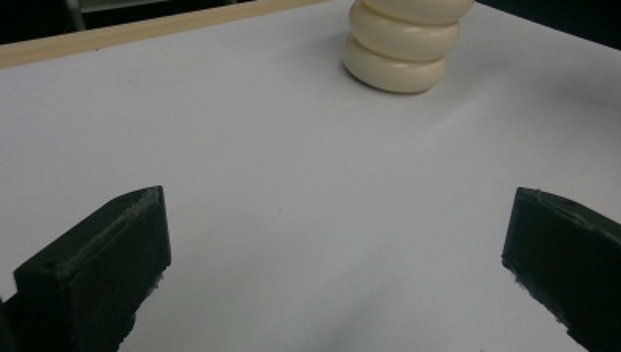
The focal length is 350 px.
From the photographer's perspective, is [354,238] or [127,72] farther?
[127,72]

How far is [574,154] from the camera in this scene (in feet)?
0.98

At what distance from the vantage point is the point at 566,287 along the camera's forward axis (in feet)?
0.24

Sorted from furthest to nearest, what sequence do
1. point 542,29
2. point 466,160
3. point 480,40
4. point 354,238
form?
1. point 542,29
2. point 480,40
3. point 466,160
4. point 354,238

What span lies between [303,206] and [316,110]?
10.8 cm

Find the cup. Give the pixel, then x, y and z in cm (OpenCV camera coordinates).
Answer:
[406,34], at (8.0, -11.8, 28.7)

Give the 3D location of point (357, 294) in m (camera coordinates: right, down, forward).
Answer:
(0.024, 0.060, 0.176)

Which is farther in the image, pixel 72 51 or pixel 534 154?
pixel 72 51

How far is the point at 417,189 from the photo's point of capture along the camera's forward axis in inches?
9.42

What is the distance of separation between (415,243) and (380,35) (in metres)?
0.18

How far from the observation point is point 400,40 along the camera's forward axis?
290mm

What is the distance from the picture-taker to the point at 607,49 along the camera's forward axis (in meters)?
0.51

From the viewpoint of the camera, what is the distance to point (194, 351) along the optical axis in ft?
0.48

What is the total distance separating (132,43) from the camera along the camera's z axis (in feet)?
1.08

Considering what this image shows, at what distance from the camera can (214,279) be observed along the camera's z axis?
17.0 centimetres

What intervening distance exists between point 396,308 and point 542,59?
43.4 centimetres

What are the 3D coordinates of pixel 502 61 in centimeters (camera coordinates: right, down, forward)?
(23.8, -14.2, 42.7)

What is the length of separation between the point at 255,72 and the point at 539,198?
0.936 feet
